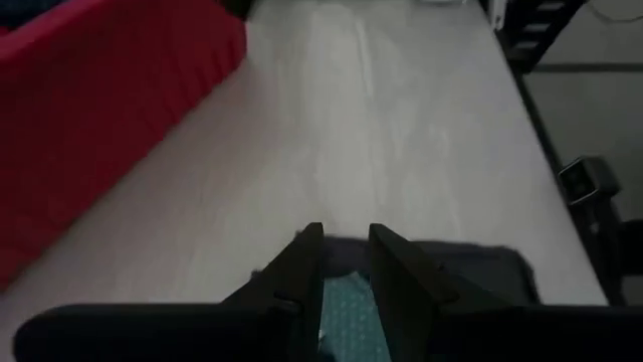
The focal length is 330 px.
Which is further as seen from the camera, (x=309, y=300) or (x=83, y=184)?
(x=83, y=184)

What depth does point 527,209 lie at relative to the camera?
389 millimetres

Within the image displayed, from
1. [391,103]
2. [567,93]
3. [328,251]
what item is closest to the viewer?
[328,251]

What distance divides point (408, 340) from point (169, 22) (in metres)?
0.365

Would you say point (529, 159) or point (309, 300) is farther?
point (529, 159)

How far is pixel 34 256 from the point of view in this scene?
350 mm

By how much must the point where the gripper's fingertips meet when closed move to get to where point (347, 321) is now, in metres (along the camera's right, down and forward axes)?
(0.009, 0.097, 0.165)

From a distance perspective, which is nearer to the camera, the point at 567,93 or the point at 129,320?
the point at 129,320

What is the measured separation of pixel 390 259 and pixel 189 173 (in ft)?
1.239

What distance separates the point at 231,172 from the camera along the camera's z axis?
0.411 m

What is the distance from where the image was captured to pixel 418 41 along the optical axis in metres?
0.538

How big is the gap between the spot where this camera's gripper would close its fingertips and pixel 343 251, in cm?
21.2

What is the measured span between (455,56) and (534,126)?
16.5 centimetres

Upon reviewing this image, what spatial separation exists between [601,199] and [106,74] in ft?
1.701

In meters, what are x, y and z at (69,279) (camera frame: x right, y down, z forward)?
(-0.272, 0.101, 0.344)

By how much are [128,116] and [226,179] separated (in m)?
0.127

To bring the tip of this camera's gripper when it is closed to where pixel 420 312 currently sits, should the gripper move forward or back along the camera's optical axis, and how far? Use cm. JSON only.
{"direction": "back", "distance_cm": 4.3}

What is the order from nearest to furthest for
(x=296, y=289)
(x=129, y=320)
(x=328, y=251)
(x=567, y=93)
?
1. (x=129, y=320)
2. (x=296, y=289)
3. (x=328, y=251)
4. (x=567, y=93)

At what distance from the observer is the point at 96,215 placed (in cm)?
38.0

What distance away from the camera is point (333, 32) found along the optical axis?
0.547 metres

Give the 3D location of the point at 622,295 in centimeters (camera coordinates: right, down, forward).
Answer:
(30.6, 11.4, 33.1)

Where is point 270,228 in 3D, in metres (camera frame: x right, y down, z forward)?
(-0.062, 0.051, 0.375)

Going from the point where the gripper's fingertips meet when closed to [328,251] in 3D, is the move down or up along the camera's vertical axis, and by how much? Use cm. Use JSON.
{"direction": "down", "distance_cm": 4.8}

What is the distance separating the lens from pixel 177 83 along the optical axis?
39.0 centimetres

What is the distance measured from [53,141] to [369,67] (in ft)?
1.335

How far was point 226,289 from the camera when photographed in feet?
1.120

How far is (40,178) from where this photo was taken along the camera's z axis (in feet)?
0.981
